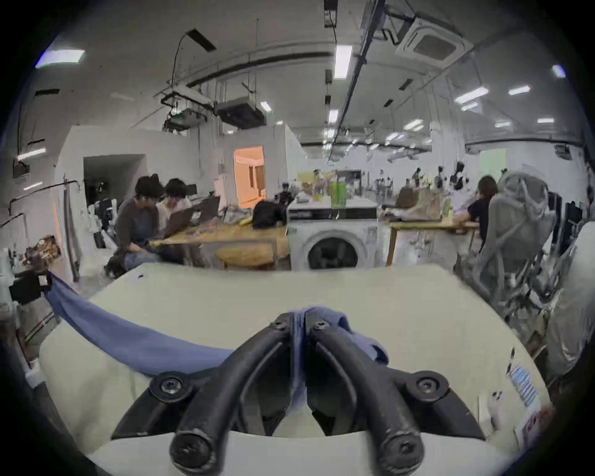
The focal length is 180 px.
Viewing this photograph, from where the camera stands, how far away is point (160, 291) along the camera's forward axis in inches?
26.51

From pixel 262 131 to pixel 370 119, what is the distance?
5.130m

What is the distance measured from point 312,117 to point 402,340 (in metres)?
8.481

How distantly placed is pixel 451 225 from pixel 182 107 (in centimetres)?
640.2

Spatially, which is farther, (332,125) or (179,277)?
(332,125)

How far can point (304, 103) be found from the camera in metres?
6.243

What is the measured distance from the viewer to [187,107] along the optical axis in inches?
140.98

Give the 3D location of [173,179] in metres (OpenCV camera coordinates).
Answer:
(-1.142, -0.539, 1.300)

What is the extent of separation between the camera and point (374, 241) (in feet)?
3.558

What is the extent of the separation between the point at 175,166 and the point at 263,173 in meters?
2.959

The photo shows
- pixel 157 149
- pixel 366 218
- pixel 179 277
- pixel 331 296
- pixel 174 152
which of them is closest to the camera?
pixel 331 296

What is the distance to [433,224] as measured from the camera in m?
0.955

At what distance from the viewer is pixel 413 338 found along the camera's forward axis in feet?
1.300

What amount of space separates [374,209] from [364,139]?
776.7 cm

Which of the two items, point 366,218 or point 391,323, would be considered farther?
point 366,218

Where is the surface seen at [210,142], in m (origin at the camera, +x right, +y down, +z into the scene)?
(-2.901, -3.223, 4.886)

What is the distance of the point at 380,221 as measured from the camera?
105.6 cm

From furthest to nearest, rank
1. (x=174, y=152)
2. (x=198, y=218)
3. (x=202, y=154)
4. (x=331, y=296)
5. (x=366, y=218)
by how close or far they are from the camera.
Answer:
(x=202, y=154)
(x=174, y=152)
(x=198, y=218)
(x=366, y=218)
(x=331, y=296)

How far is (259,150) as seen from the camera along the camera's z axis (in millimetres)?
5545

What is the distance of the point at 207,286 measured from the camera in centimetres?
75.5

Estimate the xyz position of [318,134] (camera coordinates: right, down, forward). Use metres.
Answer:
(0.932, -4.661, 7.054)

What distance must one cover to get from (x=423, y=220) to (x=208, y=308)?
52.03 inches

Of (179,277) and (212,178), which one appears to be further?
(212,178)
